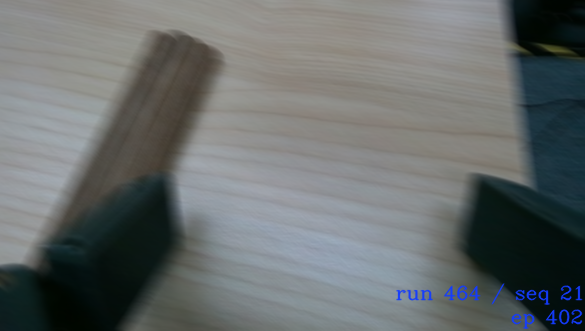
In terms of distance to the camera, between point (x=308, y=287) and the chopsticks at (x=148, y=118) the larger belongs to the chopsticks at (x=148, y=118).
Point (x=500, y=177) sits 10.6 centimetres from the camera.
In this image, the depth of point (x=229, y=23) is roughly 14.3 centimetres.
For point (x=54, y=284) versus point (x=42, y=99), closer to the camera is point (x=54, y=284).
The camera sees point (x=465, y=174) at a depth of 10.7 centimetres.
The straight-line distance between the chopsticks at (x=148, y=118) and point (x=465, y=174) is 11.8 centimetres.
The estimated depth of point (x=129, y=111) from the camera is 11.3 centimetres.
